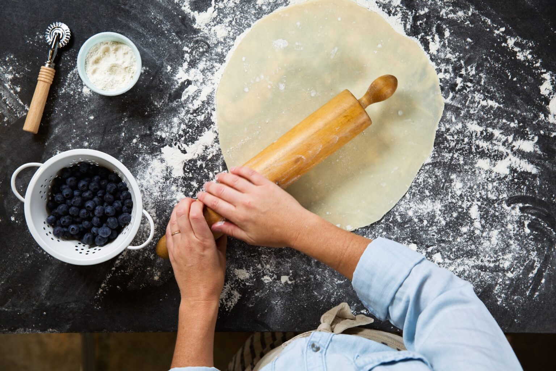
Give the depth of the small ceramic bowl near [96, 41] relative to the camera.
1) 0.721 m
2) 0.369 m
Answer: 1
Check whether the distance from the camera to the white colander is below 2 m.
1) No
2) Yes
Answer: 2
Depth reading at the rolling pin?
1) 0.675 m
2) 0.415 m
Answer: 1
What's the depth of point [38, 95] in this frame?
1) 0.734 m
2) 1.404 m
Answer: 1
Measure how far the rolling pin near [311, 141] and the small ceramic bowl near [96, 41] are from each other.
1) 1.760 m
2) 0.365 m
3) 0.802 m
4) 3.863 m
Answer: 2
